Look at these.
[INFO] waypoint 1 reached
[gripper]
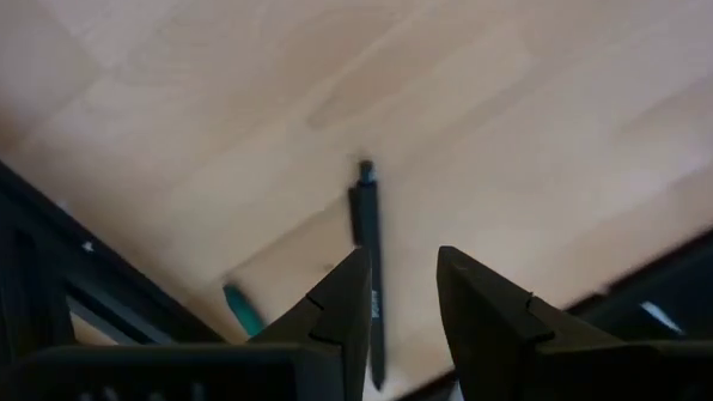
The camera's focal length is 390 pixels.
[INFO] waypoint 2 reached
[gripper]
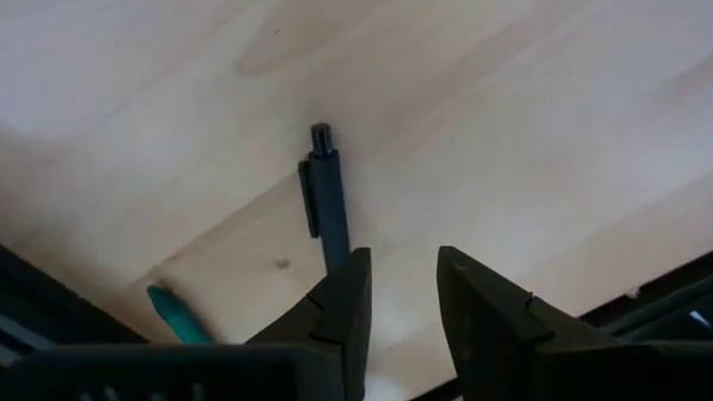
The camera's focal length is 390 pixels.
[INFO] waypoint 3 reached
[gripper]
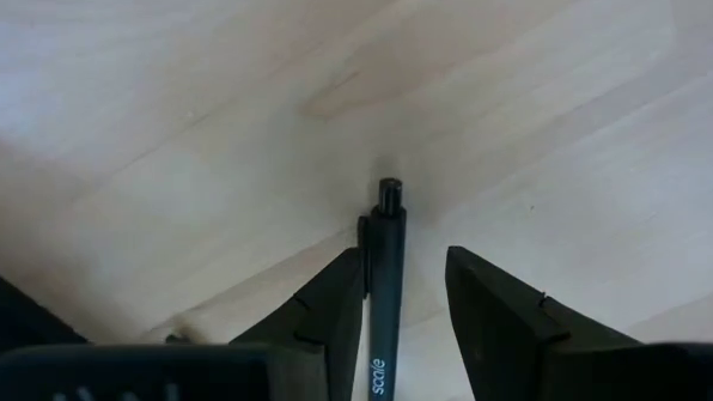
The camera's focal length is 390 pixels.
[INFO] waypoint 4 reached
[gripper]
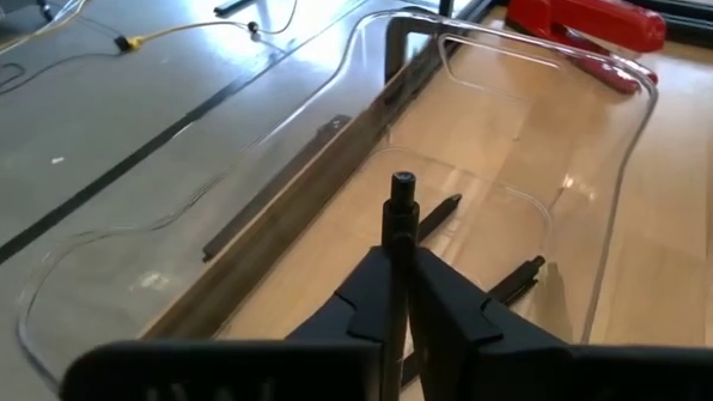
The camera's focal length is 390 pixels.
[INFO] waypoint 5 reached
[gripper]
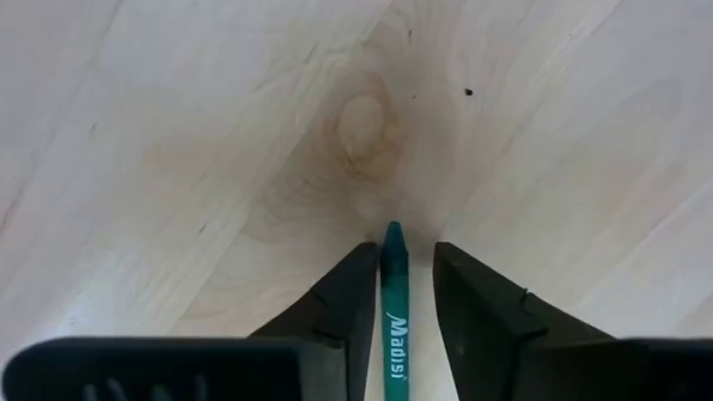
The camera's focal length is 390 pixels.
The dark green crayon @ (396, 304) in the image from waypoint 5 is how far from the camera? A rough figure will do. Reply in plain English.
It's roughly 11 centimeters from the lens.

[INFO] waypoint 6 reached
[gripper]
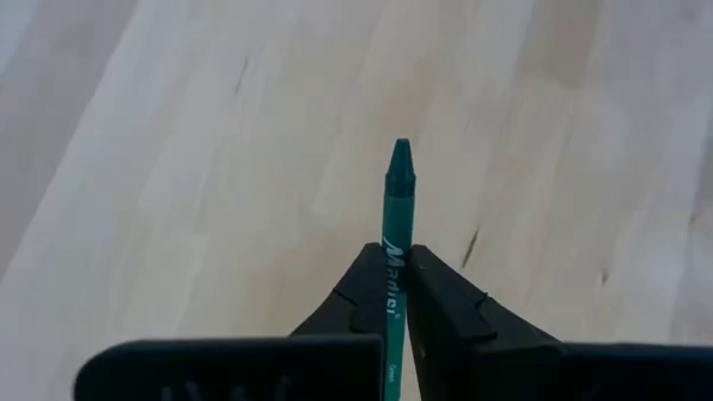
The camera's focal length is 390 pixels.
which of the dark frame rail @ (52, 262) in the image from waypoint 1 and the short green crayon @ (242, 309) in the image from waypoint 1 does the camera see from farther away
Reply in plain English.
The short green crayon lies farther out.

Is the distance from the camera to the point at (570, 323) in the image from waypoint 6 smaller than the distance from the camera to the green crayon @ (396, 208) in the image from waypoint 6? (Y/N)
N

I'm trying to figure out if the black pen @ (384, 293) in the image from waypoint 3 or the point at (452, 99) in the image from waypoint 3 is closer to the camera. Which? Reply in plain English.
the point at (452, 99) in the image from waypoint 3

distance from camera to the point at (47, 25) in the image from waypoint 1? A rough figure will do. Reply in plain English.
Its depth is about 14 centimeters.

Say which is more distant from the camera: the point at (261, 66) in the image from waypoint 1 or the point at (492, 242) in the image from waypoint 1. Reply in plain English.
The point at (492, 242) in the image from waypoint 1 is deeper.

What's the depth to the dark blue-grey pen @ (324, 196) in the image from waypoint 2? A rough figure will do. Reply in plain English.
13 centimeters.

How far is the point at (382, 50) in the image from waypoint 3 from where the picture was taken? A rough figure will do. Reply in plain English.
Somewhere near 9 centimeters.

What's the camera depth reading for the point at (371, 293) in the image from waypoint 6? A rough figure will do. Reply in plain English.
7 centimeters from the camera.

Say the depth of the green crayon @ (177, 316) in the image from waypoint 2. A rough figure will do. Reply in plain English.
That's 15 centimeters.

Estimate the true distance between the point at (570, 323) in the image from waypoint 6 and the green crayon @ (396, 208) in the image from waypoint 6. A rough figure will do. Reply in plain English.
The distance is about 19 centimeters.

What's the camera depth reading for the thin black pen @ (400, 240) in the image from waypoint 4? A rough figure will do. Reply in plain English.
Maybe 10 centimeters.

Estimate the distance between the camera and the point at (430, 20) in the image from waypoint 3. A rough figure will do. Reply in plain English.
It's roughly 9 centimeters from the lens.

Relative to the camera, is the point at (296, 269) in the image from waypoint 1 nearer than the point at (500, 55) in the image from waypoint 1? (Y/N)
N

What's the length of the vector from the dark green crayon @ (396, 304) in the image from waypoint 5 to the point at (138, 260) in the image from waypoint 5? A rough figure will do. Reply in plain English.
~7 centimeters

